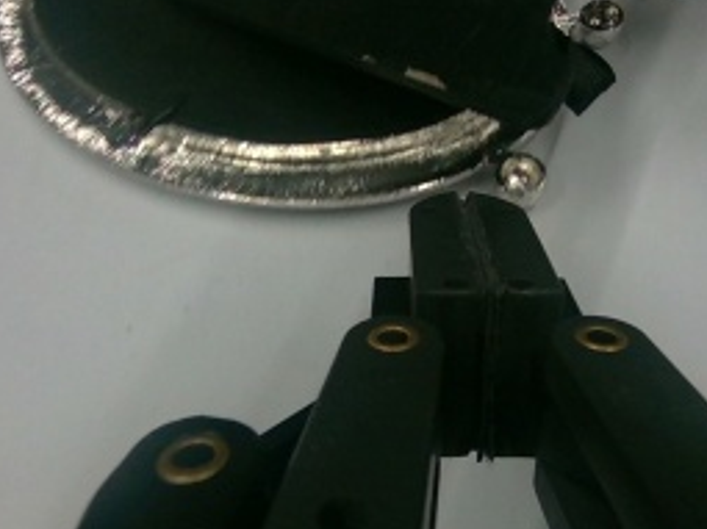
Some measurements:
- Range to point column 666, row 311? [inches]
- Roughly 4.9 inches from the viewpoint.
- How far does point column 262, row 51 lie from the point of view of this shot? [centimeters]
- Roughly 16.7 centimeters.
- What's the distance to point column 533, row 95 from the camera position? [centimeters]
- Its depth is about 12.8 centimeters.
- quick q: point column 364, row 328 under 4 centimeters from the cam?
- No
